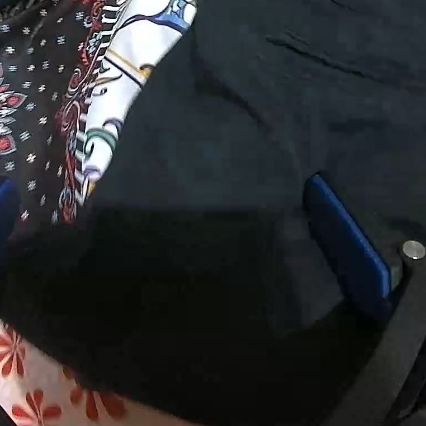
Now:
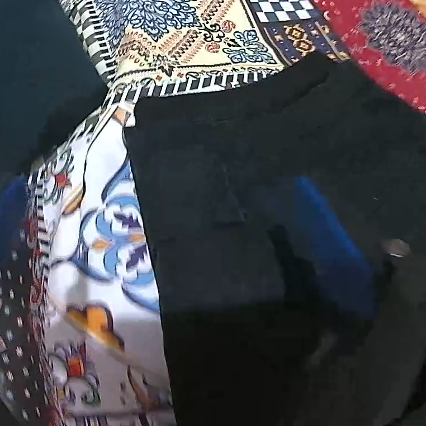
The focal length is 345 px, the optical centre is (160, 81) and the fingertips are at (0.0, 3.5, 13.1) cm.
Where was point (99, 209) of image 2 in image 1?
out of view
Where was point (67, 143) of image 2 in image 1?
out of view
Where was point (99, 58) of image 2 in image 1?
out of view
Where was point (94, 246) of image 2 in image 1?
[193, 2]
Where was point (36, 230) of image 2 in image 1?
[101, 5]
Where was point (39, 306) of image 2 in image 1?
[82, 87]
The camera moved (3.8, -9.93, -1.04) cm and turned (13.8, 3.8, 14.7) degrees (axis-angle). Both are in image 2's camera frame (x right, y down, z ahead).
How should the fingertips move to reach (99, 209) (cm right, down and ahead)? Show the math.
Match in image 1: out of view, so can't triangulate
Estimated depth: about 20.1 cm
Right of the camera: about -3.7 cm
Down from the camera: about 7.9 cm
Offset = (right, down, depth) - fingertips = (-3.7, 7.9, 20.1) - (0.0, 3.5, 13.1) = (-3.7, 4.4, 7.0) cm
Between the fingers? no
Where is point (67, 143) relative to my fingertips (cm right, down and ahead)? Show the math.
Match in image 1: out of view, so can't triangulate
Estimated depth: about 27.1 cm
Right of the camera: about -7.6 cm
Down from the camera: about 5.1 cm
Offset = (right, down, depth) - fingertips = (-7.6, 5.1, 27.1) - (0.0, 3.5, 13.1) = (-7.6, 1.6, 14.0) cm
Between the fingers? no
